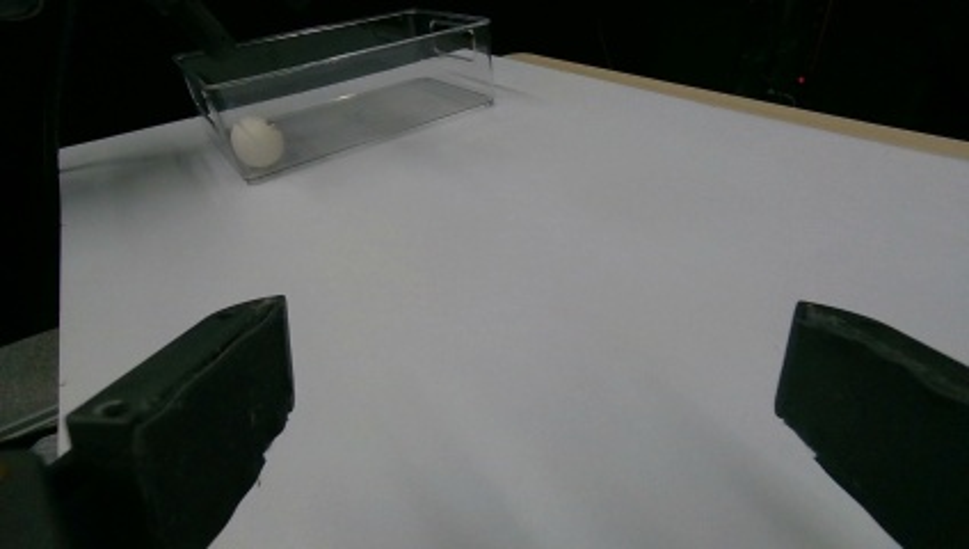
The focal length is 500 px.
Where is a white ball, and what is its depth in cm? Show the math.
Location: (257, 136)
Edges: (258, 117), (258, 165)
Size in the image = 165 - 117 = 48 px
Physical size ~ 3.7 cm
Distance = focal length * physical size / size in the image = 500 * 3.7 / 48 = 38.5 cm
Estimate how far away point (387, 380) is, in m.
0.215
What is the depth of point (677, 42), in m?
1.223
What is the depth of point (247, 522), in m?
0.169
